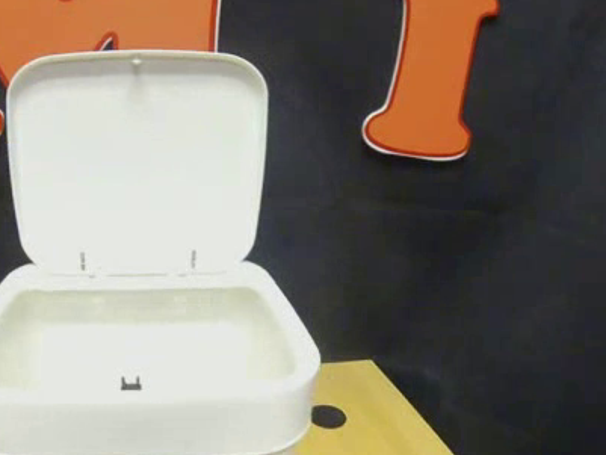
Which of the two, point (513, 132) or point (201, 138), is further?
point (513, 132)

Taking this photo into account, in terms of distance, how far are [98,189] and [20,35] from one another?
0.220 meters

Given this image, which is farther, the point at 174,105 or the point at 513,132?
the point at 513,132

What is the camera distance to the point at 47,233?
0.337 m

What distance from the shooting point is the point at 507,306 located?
714 mm

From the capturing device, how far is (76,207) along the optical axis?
1.113ft

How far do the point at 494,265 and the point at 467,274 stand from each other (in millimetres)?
51

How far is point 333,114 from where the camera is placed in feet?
1.775

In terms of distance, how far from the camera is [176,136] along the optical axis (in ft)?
1.134

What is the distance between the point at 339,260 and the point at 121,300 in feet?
1.090

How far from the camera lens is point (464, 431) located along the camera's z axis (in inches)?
29.73

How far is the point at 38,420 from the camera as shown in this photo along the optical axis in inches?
6.96

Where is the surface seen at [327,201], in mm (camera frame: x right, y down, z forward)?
(30, -36, 587)

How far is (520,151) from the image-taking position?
64.6cm

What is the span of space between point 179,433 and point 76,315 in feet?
0.670

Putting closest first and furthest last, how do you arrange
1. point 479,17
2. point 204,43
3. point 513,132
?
point 204,43
point 479,17
point 513,132

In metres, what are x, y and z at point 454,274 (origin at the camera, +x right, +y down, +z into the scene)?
(0.230, 0.069, 0.709)

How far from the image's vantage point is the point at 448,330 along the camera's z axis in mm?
768

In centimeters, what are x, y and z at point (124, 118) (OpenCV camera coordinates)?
(-12.2, -9.4, 32.9)

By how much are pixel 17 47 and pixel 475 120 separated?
53.2cm

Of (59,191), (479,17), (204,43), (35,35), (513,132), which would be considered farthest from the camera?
(513,132)

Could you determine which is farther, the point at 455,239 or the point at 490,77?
the point at 455,239

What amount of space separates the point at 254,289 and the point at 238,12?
1.064 feet
